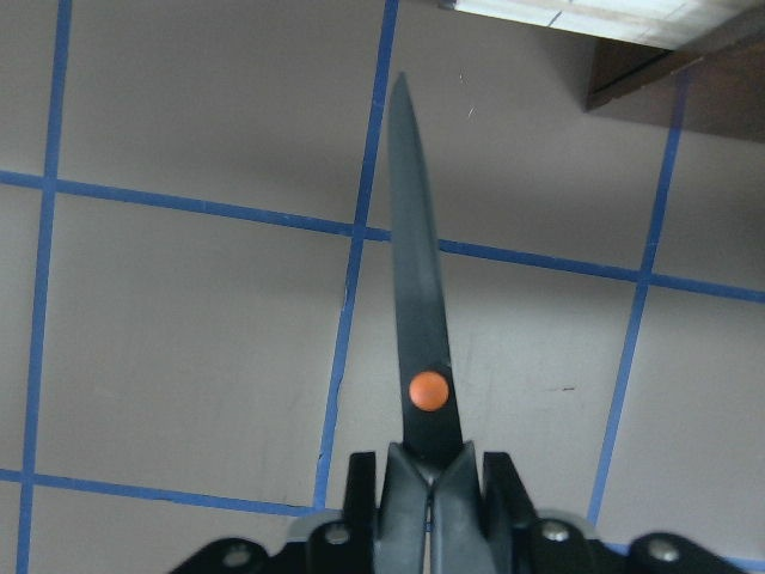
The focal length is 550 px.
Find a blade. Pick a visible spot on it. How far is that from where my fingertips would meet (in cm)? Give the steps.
Where the fingertips would meet: pixel (428, 487), depth ≈ 16.0 cm
Blade: pixel (432, 433), depth ≈ 14.8 cm
Forward = object depth - fingertip depth = 14.8 - 16.0 = -1.2 cm
Right of the fingertips ≈ 0.0 cm
Down from the fingertips ≈ -1.9 cm
Distance = sqrt(forward^2 + right^2 + down^2) = sqrt((-1.2)^2 + 0.0^2 + (-1.9)^2) = 2.2 cm
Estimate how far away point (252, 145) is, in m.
0.429
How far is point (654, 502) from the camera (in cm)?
48.8
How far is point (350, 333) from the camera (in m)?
0.452
